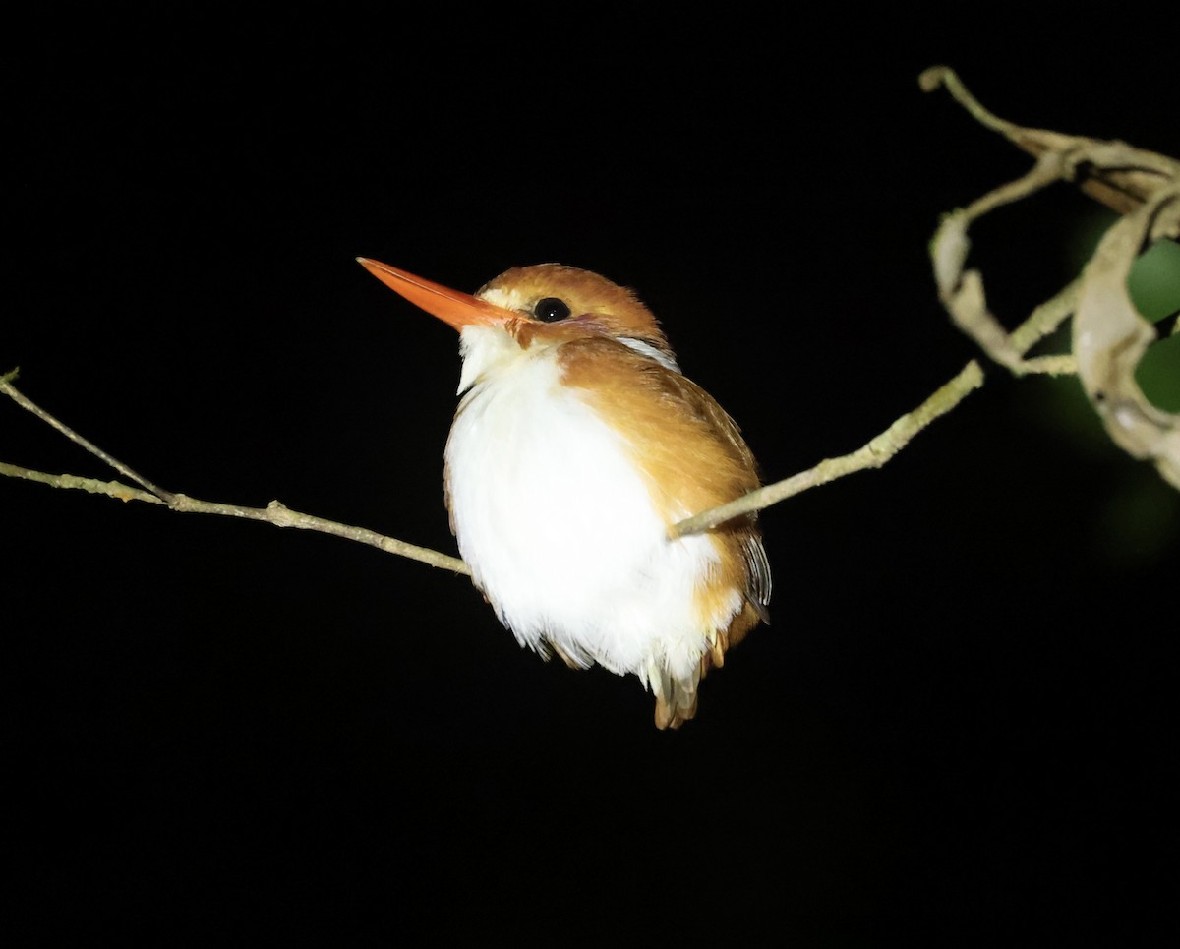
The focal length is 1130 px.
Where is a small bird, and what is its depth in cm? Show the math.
Pixel: (594, 481)
Opposite edges: (495, 278), (692, 714)
Apparent span = √((692 − 495)² + (714 − 278)²) = 478 px
Actual span ≈ 9.5 cm
Distance = focal length × actual span / apparent span = 1130 × 9.5 / 478 = 22.5 cm
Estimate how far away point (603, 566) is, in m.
0.219
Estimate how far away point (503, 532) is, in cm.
22.3
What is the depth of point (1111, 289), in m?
0.112
